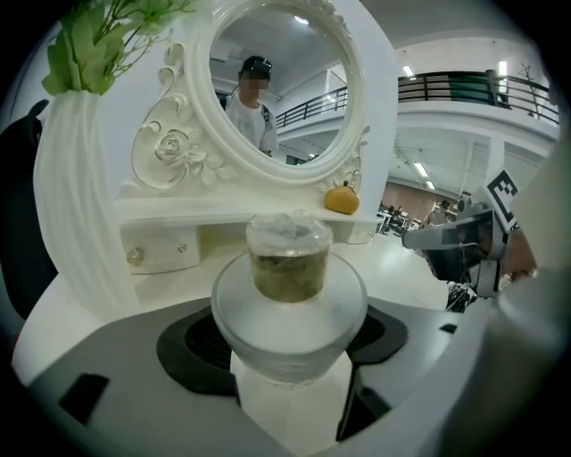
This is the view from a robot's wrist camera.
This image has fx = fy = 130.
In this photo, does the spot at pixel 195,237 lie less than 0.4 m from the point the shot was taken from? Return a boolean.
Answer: True
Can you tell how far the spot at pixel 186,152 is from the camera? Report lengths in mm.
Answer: 197
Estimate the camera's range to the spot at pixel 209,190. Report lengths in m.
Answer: 0.251
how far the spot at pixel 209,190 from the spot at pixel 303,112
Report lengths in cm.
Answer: 494.7
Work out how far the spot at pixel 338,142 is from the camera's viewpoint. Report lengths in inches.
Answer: 14.8
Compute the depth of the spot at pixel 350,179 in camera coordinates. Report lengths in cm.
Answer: 42.5
